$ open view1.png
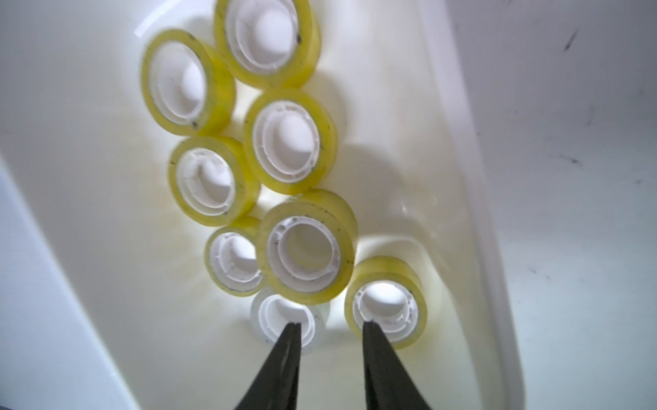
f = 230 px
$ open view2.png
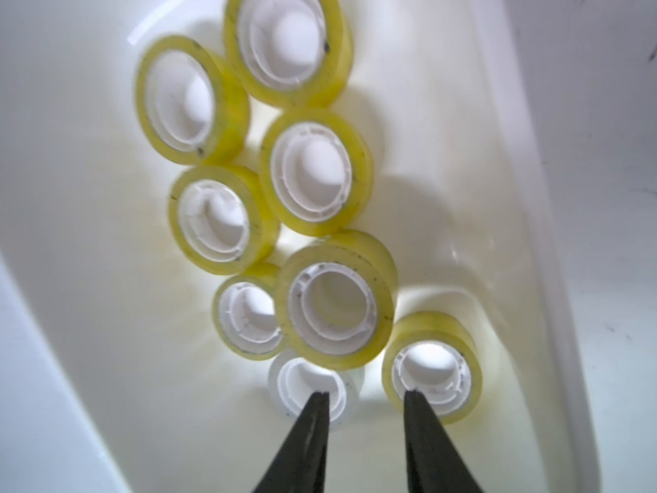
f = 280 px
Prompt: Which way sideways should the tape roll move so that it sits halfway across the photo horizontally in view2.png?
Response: right

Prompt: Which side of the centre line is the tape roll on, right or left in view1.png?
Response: left

